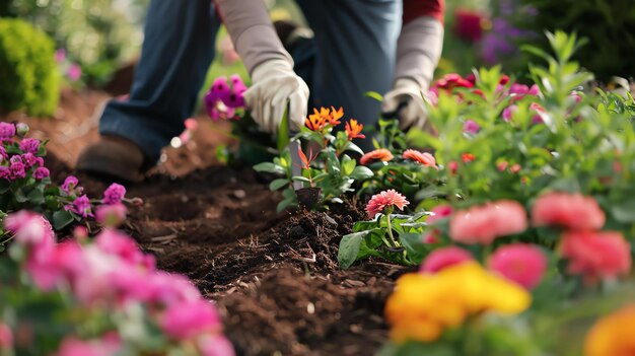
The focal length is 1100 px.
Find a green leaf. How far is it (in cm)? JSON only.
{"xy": [284, 131], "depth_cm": 160.5}
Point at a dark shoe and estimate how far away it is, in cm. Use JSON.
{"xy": [113, 159], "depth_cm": 198.4}
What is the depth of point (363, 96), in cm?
211.5
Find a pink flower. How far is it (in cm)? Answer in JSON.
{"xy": [488, 222], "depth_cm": 97.1}
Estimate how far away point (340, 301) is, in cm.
114.4
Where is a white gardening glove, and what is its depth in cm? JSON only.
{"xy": [277, 95], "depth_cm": 160.7}
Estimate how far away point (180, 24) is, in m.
1.994
